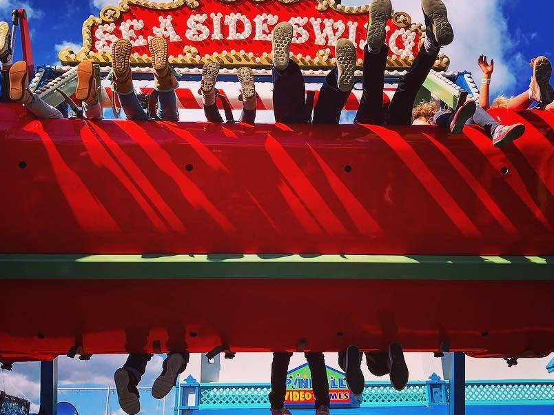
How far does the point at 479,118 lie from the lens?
365 cm

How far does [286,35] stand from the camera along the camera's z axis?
3.15 m

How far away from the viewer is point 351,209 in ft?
11.4

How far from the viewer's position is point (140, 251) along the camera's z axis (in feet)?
11.1

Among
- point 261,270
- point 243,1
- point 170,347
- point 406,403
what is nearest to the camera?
point 261,270

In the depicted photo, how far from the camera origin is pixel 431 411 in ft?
41.2

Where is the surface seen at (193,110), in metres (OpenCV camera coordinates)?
(-1.10, -1.28, 6.76)

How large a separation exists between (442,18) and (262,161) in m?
1.43

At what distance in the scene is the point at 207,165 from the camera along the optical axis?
343 centimetres

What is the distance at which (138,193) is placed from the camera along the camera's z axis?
3.40 meters

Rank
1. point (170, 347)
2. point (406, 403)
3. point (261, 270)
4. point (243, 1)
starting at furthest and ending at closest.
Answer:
point (406, 403), point (243, 1), point (170, 347), point (261, 270)

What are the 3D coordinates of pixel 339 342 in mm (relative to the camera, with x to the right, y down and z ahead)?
(470, 1017, 3951)

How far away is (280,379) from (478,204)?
2.72 m

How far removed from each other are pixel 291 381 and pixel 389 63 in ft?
28.8

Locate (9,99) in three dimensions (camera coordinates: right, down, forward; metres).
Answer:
(-1.89, -0.76, 3.63)

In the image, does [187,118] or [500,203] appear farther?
[187,118]

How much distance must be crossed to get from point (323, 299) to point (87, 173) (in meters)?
1.81

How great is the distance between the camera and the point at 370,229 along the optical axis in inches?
137

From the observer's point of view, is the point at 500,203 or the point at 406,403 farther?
the point at 406,403

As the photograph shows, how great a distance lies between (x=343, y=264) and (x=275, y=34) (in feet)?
4.97

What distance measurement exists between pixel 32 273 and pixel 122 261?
0.57m

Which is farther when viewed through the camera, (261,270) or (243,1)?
(243,1)

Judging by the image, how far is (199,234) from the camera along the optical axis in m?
3.41
